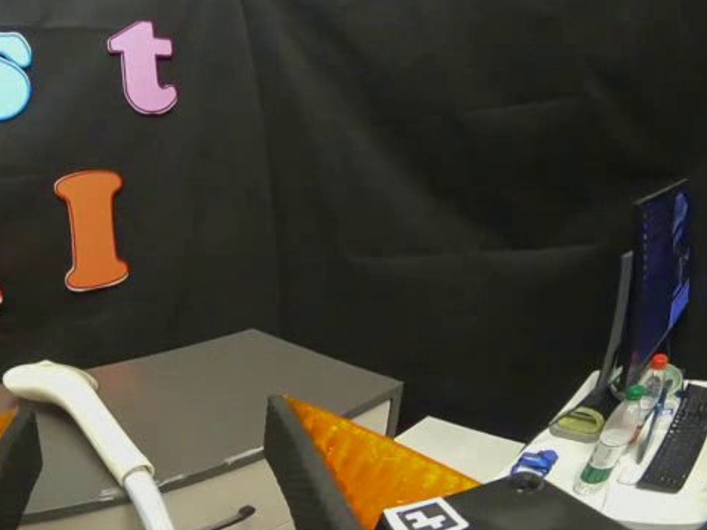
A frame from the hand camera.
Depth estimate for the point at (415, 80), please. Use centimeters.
114.0
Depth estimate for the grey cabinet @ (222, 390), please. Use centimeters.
51.4
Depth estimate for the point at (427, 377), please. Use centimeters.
123.4
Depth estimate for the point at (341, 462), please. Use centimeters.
11.7
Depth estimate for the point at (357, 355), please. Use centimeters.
134.2
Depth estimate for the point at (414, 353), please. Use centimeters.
124.9
